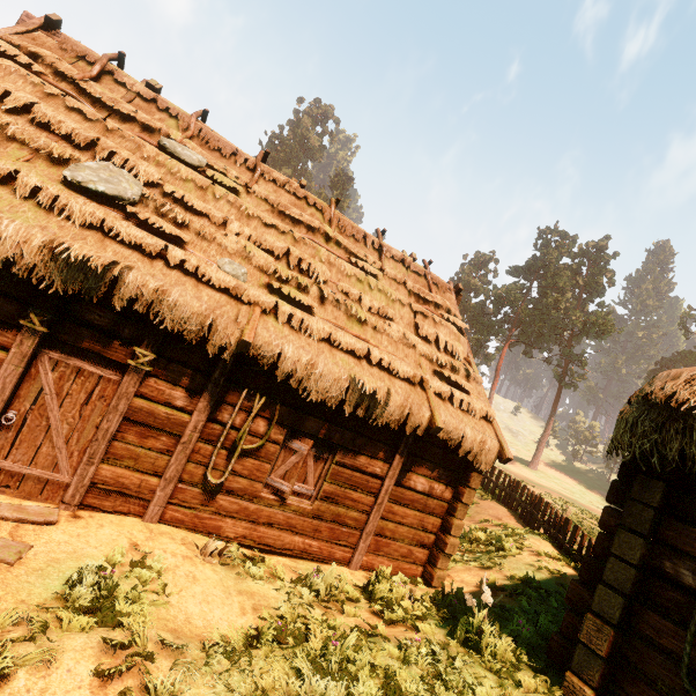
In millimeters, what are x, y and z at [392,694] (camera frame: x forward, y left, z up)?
(3819, -464, -3564)

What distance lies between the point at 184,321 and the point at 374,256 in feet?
21.0

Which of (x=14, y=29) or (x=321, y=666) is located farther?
(x=14, y=29)

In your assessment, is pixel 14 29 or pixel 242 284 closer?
pixel 242 284

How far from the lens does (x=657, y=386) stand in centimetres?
490

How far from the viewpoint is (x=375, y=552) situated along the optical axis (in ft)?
25.4

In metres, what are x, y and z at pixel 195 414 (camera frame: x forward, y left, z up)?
(6.12, 2.49, -1.09)

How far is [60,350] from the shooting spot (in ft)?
18.1

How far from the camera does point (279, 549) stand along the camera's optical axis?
6935 millimetres

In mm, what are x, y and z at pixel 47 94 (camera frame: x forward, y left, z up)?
(6678, 5372, 4557)

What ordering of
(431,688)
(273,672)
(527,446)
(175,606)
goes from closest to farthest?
(273,672) → (431,688) → (175,606) → (527,446)

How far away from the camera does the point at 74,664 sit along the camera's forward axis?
295cm

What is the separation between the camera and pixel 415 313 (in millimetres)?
10117

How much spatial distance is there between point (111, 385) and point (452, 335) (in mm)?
8051

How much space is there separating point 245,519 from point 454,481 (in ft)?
15.1

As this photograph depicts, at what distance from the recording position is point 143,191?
644cm

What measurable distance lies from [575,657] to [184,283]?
289 inches

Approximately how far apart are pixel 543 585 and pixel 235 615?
23.4 feet

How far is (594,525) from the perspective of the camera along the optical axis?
26.7 meters

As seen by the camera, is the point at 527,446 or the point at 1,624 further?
the point at 527,446

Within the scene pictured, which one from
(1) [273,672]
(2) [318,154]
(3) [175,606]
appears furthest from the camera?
(2) [318,154]

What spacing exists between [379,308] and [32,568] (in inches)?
291

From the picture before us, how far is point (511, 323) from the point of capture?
186ft
